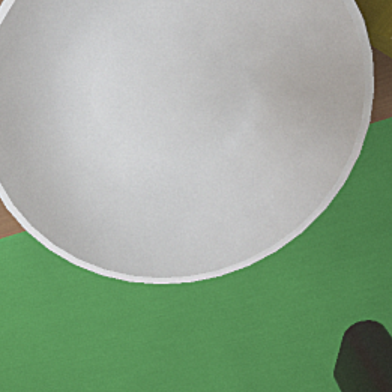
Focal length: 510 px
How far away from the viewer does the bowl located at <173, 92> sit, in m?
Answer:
about 0.220m
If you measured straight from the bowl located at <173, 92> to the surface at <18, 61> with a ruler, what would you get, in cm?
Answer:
about 6.9cm
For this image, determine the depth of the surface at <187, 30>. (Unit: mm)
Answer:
about 209mm
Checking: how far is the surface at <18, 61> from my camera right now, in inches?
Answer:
about 7.2in
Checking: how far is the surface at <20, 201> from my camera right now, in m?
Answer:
about 0.193m
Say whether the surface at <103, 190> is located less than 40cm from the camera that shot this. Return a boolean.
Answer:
true
